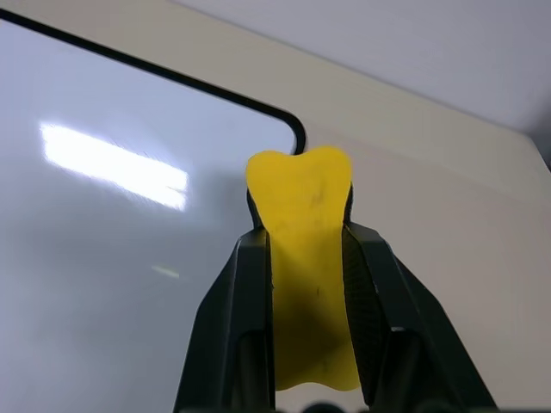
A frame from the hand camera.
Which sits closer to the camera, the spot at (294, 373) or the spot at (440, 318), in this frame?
the spot at (440, 318)

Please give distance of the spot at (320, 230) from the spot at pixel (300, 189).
around 1.4 cm

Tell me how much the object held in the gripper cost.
I can't tell what it cost from a photo.

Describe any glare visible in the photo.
There's a bright patch of reflected light on the shiny white panel at the left.

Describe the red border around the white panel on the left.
The border around the white panel is actually black, not red, and it has a rounded corner.

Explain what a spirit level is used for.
A spirit level is used to check whether a surface is perfectly horizontal or vertical.

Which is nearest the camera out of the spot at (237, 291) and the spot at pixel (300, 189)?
the spot at (237, 291)

